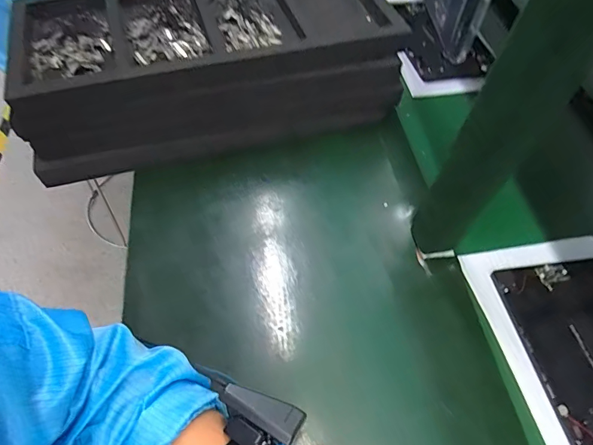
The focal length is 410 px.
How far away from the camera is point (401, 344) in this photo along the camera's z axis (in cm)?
42.1

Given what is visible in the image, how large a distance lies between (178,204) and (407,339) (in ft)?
1.086

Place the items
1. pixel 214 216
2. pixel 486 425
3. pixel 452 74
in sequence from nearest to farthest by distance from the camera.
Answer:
pixel 486 425
pixel 214 216
pixel 452 74

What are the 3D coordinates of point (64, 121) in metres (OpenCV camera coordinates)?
(-0.294, -0.126, 0.528)

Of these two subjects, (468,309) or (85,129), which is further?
(85,129)

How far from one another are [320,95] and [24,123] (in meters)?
0.375

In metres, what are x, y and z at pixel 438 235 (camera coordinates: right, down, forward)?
(0.161, 0.016, 0.458)

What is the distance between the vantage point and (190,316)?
0.445 metres

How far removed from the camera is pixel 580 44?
276mm

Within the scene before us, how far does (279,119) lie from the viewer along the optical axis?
573mm

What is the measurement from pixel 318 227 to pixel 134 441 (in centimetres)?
31.6

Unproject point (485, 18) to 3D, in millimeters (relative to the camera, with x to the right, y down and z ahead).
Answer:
(186, -199, 421)

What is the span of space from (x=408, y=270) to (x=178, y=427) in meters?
0.301

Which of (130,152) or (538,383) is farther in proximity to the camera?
(130,152)

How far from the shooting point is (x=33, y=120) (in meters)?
0.514

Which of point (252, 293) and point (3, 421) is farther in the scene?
point (252, 293)

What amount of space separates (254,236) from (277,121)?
0.572 ft

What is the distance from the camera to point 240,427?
1.017ft

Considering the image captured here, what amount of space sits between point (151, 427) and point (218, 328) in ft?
0.488

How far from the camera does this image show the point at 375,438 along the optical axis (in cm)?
38.1

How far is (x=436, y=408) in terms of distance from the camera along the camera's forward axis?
0.387 m

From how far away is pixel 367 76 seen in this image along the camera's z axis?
0.562m

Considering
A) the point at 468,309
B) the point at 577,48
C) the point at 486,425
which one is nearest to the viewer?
the point at 577,48
